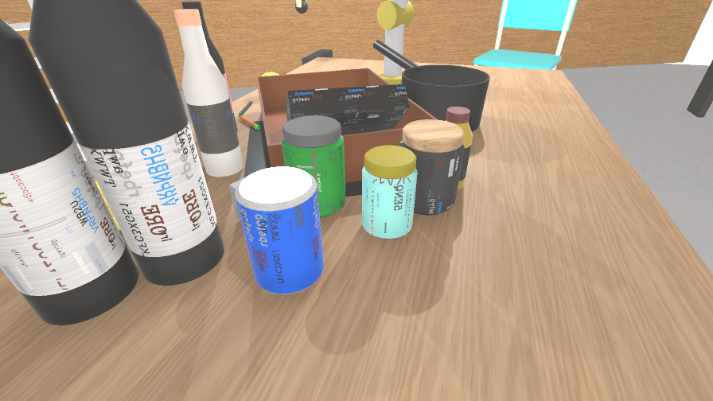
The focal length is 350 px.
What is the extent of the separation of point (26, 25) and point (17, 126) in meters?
2.24

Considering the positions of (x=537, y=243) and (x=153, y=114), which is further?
(x=537, y=243)

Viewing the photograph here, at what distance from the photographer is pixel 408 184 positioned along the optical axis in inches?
14.95

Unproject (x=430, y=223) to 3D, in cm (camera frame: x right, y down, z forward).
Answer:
(9.5, 2.9, 44.7)

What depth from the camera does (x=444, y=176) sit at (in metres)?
0.42

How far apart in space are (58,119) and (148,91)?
75 millimetres

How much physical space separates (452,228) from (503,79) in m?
0.77

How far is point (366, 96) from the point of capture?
529 millimetres

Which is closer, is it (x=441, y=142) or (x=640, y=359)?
(x=640, y=359)

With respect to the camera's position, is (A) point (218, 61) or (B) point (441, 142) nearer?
(B) point (441, 142)

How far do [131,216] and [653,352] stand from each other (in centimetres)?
46.8

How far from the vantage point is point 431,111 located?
654 millimetres

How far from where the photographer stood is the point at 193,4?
0.57 meters

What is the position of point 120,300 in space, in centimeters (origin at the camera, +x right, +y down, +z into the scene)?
(-23.3, 9.9, 34.5)

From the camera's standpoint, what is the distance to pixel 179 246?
0.34 metres

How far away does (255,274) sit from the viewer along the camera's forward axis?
34.9 centimetres

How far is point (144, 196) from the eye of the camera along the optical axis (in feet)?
1.00
